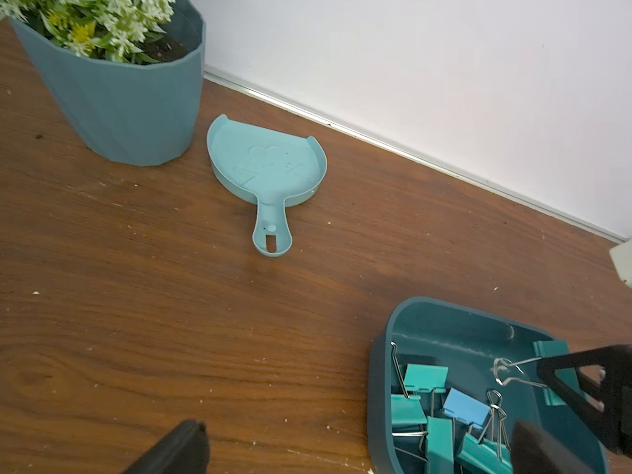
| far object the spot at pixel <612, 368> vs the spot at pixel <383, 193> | The spot at pixel <383, 193>. |
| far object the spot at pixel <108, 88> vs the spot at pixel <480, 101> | The spot at pixel <480, 101>. |
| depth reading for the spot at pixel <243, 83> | 47.8 cm. |
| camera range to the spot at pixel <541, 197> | 58.5 cm. |
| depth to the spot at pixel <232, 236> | 35.6 cm. |
